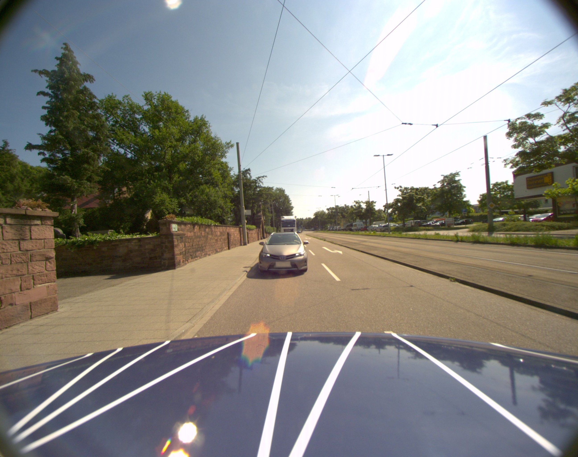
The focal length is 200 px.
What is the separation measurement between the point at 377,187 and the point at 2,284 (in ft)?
77.3

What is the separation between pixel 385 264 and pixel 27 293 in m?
10.5

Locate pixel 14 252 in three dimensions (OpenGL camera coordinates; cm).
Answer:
(-471, -37, -347)

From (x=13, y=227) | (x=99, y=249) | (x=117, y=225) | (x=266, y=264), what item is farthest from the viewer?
(x=117, y=225)

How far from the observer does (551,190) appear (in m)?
22.1

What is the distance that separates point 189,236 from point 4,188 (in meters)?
18.2

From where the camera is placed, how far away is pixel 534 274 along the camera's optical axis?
587 centimetres

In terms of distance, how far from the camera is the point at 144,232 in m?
32.3

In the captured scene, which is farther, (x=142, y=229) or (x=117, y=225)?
(x=142, y=229)

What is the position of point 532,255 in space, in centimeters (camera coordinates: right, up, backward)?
(1009, -102, -846)

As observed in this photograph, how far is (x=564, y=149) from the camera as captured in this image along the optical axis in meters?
14.6

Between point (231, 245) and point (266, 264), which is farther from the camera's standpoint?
point (231, 245)

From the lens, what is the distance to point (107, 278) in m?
8.06

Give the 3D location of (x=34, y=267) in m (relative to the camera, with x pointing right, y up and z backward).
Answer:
(-4.67, -0.66, -3.70)

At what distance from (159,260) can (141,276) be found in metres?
0.91

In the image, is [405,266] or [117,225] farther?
[117,225]

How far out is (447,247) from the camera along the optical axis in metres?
12.2

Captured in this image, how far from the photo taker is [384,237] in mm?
24103

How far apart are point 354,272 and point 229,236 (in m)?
11.5

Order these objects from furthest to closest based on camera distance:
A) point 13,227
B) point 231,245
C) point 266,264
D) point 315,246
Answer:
point 315,246 > point 231,245 > point 266,264 > point 13,227

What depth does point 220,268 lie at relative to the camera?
30.0ft

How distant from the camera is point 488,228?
21.6 m

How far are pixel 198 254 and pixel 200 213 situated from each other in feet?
53.6
